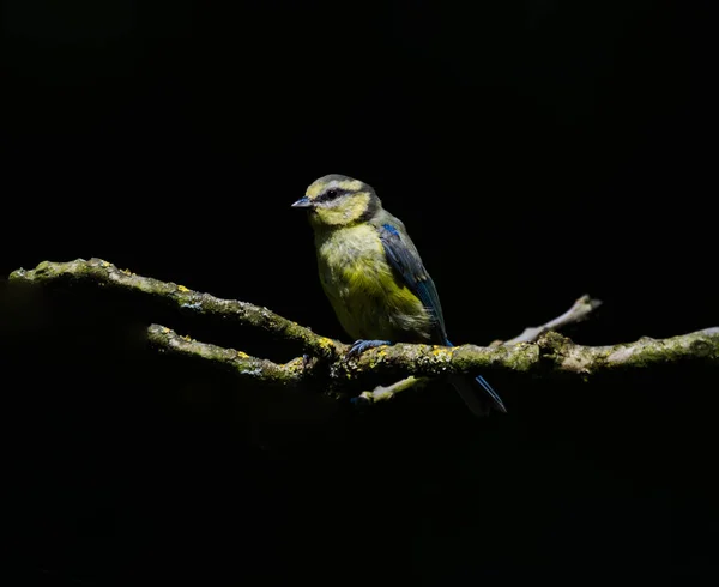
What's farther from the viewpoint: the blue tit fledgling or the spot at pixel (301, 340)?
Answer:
The blue tit fledgling
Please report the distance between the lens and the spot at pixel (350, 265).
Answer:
15.8 inches
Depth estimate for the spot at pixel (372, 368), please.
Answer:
12.5 inches
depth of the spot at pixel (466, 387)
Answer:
15.9 inches
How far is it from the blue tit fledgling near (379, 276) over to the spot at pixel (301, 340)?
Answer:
3.8 inches
